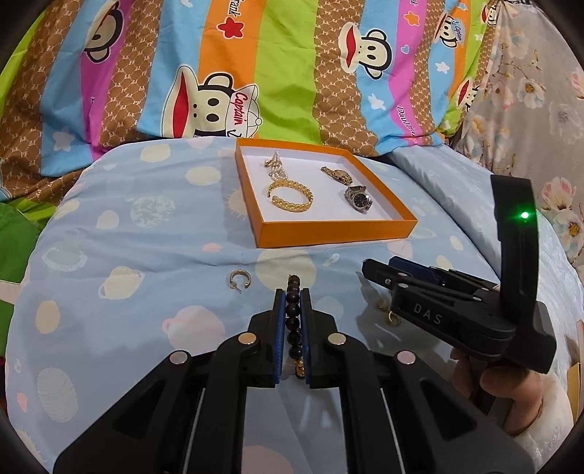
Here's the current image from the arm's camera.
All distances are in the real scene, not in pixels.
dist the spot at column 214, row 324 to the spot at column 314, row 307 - 8cm
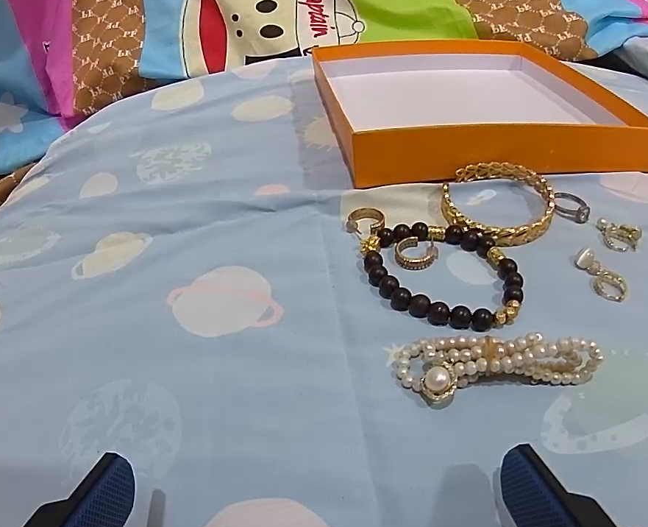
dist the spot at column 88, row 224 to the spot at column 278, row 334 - 15cm
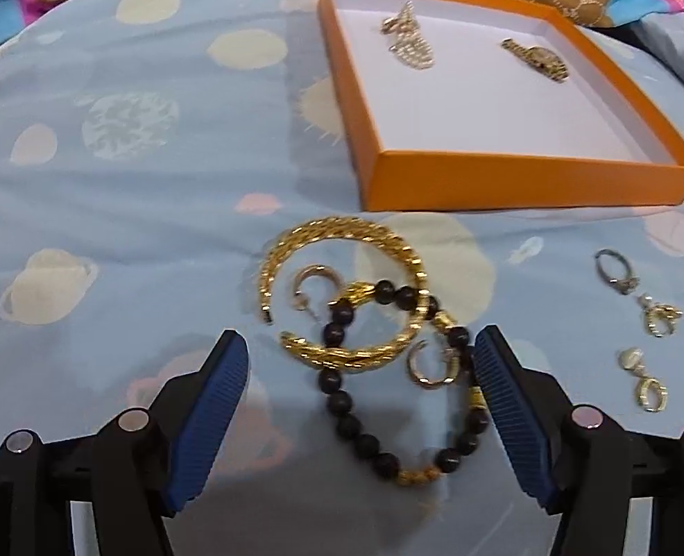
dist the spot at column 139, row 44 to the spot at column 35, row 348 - 20cm
